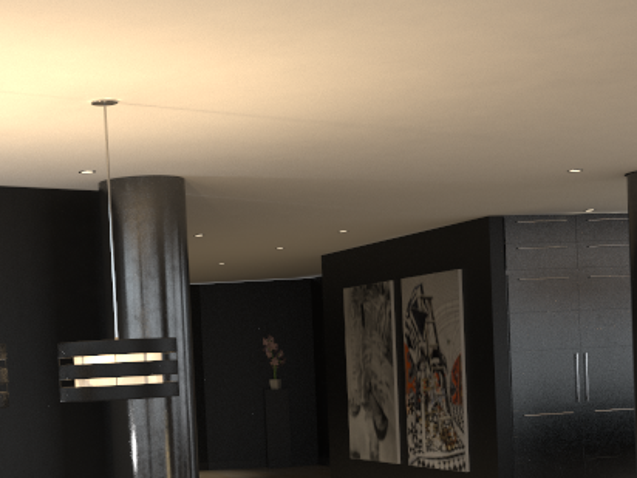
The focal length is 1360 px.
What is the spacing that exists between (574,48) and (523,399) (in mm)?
7019

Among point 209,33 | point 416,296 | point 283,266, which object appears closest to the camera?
point 209,33

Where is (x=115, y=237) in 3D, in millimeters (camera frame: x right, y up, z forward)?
(-1263, 18, 8524)

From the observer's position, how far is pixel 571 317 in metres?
12.7

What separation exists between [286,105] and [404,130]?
114 cm

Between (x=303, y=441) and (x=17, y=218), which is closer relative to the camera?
(x=17, y=218)

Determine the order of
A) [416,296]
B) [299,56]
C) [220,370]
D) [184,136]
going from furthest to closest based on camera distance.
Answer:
1. [220,370]
2. [416,296]
3. [184,136]
4. [299,56]

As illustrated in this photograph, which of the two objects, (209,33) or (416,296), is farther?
(416,296)

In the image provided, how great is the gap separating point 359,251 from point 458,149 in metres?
6.64

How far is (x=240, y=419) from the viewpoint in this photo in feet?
65.3

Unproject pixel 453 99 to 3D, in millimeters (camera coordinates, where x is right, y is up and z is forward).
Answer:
(622, 640, 6746)

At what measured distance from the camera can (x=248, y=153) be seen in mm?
7952

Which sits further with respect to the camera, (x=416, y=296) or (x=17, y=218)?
(x=416, y=296)

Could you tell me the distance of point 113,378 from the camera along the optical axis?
5831 millimetres

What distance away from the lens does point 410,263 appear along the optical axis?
13.9 m

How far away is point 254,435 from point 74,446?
37.2 feet

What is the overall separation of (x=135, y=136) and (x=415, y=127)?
1481 millimetres

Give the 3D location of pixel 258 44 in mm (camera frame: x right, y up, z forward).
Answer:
(-230, 721, 5282)

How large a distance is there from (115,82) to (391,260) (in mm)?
8685

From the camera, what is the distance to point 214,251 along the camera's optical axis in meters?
14.5

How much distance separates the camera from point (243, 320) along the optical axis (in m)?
20.0

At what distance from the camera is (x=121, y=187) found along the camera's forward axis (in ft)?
27.9

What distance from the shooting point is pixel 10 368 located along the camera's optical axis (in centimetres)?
840
